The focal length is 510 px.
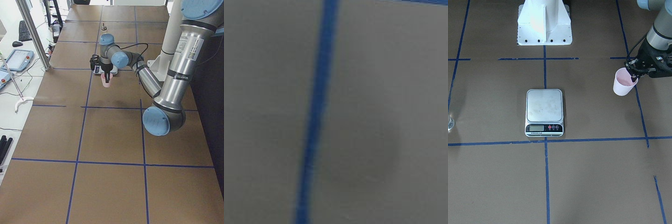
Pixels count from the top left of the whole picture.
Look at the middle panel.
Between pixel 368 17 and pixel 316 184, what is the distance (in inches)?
4.21

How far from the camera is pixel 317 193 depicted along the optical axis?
0.315m

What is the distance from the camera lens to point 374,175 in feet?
1.026

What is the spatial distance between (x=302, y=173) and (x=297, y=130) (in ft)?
0.086

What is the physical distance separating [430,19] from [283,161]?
0.411 feet

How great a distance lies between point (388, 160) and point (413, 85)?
0.158 ft

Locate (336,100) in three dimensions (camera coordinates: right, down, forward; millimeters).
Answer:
(0, -7, 314)

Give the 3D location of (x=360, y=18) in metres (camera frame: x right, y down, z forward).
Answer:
(0.015, -0.057, 0.312)

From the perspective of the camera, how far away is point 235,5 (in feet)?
1.043

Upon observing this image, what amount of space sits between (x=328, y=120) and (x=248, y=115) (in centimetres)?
4.8

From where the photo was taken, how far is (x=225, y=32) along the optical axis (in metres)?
0.319

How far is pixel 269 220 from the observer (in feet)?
1.043

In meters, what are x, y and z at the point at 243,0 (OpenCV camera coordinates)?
(-0.056, -0.068, 0.318)

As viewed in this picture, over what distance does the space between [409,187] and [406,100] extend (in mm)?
53

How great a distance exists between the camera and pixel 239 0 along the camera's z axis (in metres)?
0.318

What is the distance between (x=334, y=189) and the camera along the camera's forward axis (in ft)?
1.032

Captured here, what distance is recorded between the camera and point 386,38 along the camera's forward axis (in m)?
0.311

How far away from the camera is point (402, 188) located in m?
0.312
